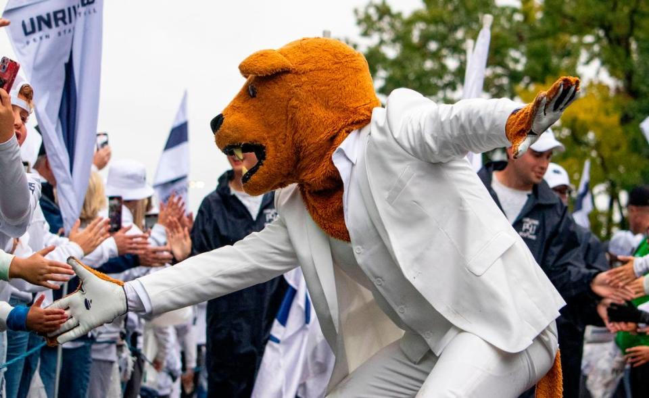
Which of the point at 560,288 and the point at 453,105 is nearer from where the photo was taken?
the point at 453,105

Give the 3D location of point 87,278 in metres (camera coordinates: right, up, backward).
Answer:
(-1.01, -0.34, -4.43)

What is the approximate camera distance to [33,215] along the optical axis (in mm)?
5309

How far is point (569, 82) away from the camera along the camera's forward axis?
3523 mm

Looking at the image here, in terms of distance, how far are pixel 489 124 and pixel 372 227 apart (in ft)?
2.73

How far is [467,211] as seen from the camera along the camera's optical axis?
420 cm

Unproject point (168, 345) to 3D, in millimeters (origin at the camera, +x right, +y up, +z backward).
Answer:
(-1436, -1352, -9555)

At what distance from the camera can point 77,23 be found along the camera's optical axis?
6.48m

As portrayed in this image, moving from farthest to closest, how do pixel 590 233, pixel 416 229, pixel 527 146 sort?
pixel 590 233
pixel 416 229
pixel 527 146

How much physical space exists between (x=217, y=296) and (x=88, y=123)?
218cm

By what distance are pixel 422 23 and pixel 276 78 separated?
25.1 m

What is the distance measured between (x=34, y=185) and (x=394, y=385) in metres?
2.00

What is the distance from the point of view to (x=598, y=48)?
28.0 metres

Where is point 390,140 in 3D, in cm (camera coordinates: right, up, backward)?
(27, 24, -425)

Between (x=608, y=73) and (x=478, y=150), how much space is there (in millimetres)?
25925

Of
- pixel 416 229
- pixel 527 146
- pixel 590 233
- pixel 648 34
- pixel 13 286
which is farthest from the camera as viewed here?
pixel 648 34

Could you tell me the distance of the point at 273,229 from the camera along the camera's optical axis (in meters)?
4.92

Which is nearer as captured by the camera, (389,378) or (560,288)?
(389,378)

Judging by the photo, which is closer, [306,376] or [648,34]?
[306,376]

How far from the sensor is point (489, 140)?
12.7 ft

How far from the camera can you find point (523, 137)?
3.62 metres

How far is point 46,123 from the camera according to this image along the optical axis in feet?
20.6

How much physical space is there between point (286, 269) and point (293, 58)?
1.04m
